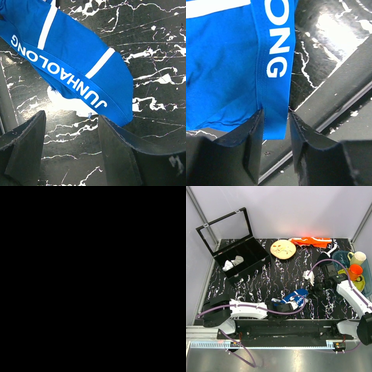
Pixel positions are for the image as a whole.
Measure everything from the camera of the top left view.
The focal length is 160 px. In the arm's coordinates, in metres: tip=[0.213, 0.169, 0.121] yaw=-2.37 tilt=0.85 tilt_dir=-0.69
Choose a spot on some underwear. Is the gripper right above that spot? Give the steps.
Underwear: pixel (70, 60)
Where the gripper would land: (78, 109)
Offset right in the picture ≈ -0.012 m
Offset up in the picture ≈ 0.076 m
Picture right, in the arm's axes = (cos(yaw), sin(yaw)) = (cos(-2.37), sin(-2.37)) = (-0.717, -0.697)
Picture up, in the arm's axes = (-sin(yaw), cos(yaw)) = (0.697, -0.717)
Move = offset right × picture right + offset up × picture up = -0.012 × (-0.717, -0.697) + 0.076 × (0.697, -0.717) = (0.062, -0.046) m
New position = tip + move = (0.213, 0.169) + (0.062, -0.046) = (0.275, 0.123) m
Length of the move = √(0.062² + (-0.046)²) = 0.077 m
Lined up (within 0.02 m)? 0.077 ≥ 0.02, so no
